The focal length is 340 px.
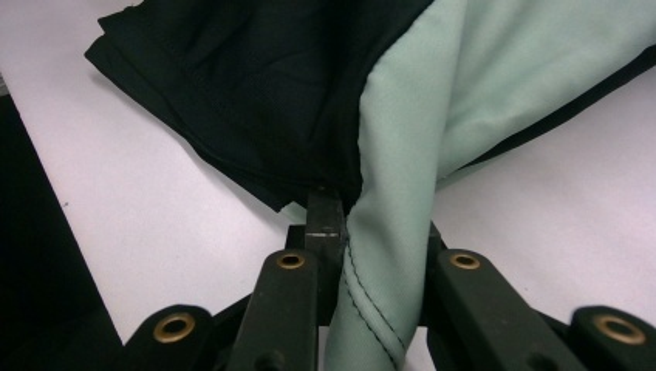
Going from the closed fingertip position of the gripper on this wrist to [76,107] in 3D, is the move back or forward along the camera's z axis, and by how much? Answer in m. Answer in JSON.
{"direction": "forward", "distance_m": 0.023}

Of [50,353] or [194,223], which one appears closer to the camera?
[194,223]

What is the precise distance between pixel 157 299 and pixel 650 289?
15.8 cm

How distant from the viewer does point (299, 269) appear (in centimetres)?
6.4

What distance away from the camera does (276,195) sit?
0.331 feet

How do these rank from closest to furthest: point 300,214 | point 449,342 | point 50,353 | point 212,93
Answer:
point 449,342, point 300,214, point 212,93, point 50,353

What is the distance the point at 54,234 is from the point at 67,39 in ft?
0.41

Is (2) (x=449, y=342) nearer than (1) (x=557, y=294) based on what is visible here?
Yes

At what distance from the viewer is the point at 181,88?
0.12 m

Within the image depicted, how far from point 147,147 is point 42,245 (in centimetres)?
14.4

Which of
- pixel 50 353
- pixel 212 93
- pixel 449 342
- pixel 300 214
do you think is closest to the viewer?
pixel 449 342

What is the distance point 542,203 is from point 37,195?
0.942ft

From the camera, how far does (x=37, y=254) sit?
204 mm

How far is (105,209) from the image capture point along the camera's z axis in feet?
0.37

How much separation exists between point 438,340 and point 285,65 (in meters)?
0.09

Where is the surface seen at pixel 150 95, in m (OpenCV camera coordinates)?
(-0.064, -0.033, 0.122)

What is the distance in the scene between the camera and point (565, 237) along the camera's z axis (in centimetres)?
11.8

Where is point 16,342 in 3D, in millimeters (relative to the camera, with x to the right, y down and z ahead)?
(-170, 86, 183)

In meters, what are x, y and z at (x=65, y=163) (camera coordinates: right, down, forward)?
(-0.096, -0.008, 0.122)

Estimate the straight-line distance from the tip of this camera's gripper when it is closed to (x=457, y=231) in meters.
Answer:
0.04

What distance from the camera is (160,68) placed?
4.83 inches

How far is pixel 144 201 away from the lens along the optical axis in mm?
116

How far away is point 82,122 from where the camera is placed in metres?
0.13

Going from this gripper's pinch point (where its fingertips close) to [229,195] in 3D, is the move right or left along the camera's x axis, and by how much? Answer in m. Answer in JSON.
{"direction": "left", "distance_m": 0.041}

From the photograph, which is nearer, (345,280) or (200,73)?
(345,280)

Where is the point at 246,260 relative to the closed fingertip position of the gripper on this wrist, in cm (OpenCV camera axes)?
(-3.5, 1.8, -0.5)

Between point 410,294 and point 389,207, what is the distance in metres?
0.02
